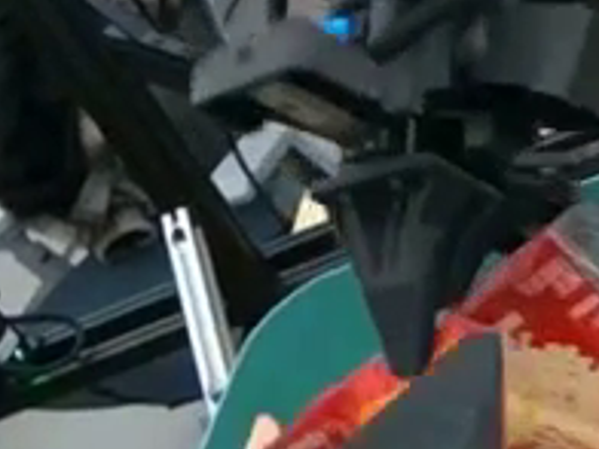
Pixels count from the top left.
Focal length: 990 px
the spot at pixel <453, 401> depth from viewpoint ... 8.5 centimetres
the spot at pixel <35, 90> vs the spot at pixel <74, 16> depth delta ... 97.8 centimetres
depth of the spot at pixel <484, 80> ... 34.7 centimetres
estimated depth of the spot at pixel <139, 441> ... 238.0 centimetres
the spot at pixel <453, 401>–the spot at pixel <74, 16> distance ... 61.9 centimetres
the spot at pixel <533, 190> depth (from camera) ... 37.7 centimetres
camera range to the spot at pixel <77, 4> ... 66.4 centimetres
